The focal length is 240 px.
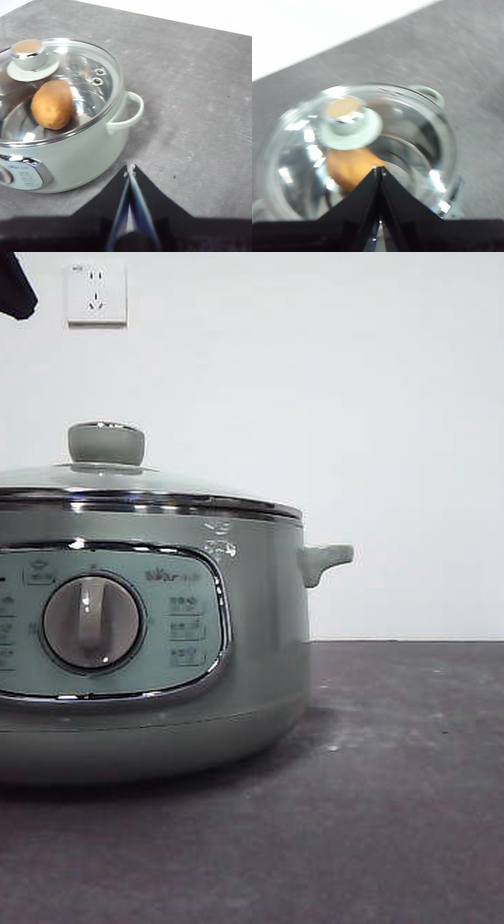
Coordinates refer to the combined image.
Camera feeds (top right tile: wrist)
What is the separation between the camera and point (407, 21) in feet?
2.779

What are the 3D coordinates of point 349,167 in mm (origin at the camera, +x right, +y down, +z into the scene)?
(-31, 46, 267)

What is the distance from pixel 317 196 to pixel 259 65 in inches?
20.60

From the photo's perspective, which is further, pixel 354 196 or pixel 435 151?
pixel 435 151

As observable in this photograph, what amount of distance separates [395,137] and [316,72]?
0.401 m

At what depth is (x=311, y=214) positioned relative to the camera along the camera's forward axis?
0.304 m

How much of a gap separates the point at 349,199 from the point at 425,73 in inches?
22.07

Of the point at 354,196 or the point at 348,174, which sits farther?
the point at 348,174

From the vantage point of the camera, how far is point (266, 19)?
2.127 feet

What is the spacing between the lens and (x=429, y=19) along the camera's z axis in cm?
83.3

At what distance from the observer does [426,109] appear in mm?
326

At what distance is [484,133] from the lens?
446 mm

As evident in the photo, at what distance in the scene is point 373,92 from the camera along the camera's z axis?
0.360 meters

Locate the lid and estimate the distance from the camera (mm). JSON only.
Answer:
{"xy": [359, 142], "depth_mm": 251}

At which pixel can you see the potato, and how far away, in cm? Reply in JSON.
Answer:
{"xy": [351, 167], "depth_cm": 26.6}

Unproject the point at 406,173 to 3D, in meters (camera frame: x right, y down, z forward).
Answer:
(0.047, 0.078, 0.388)

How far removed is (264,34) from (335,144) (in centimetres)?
56.0

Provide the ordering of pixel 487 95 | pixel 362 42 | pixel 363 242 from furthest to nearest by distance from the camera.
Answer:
pixel 362 42, pixel 487 95, pixel 363 242

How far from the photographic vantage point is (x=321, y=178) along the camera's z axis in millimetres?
376
